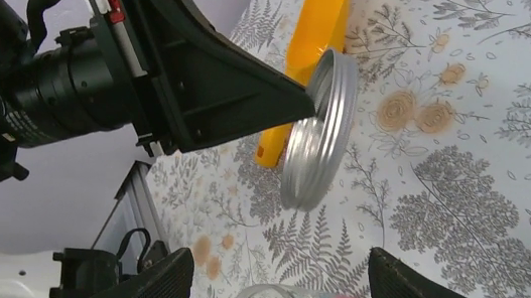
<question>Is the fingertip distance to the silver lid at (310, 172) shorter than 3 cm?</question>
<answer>No</answer>
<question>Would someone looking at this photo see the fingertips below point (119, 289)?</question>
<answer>No</answer>
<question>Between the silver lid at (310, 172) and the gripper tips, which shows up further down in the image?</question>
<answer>The gripper tips</answer>
